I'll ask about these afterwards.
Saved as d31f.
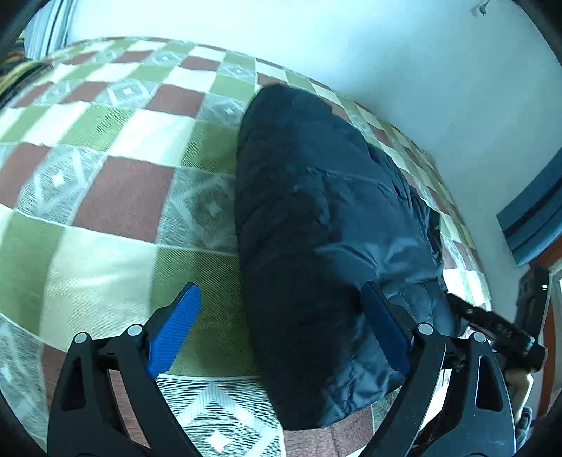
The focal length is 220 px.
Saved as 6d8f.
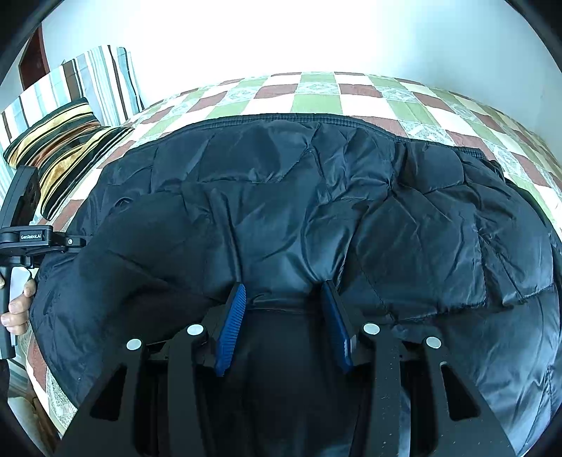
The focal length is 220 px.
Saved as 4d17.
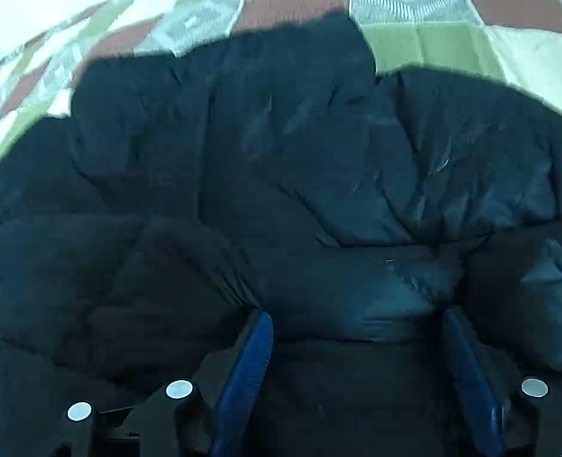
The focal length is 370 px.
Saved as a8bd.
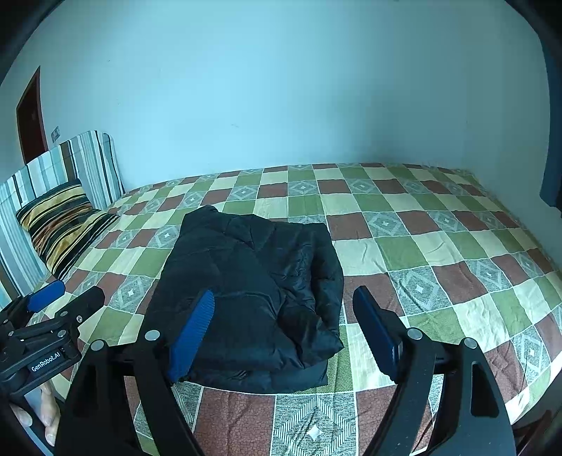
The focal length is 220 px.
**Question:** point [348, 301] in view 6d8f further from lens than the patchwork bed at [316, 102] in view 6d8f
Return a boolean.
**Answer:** False

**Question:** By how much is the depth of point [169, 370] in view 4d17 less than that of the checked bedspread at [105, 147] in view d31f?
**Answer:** 8.0 cm.

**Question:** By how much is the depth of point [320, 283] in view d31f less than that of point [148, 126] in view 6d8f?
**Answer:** 34.9 cm.

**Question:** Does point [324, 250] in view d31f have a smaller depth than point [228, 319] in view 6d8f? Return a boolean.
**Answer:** False

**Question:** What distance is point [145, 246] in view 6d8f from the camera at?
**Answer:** 12.6 cm.

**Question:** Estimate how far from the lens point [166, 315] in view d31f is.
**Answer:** 7.7 cm.

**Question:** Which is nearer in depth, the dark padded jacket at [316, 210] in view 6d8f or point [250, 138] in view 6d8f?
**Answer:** The dark padded jacket at [316, 210] in view 6d8f.

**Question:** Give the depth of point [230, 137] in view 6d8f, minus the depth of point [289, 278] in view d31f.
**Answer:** 4.6 cm.

